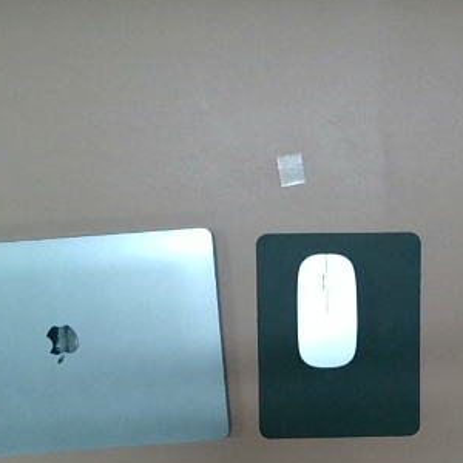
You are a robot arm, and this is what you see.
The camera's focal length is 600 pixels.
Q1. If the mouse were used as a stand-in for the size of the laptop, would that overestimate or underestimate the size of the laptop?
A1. underestimate

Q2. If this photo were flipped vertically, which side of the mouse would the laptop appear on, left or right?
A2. left

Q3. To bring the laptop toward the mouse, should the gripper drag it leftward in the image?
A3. no

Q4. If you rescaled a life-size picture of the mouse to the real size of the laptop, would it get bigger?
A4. yes

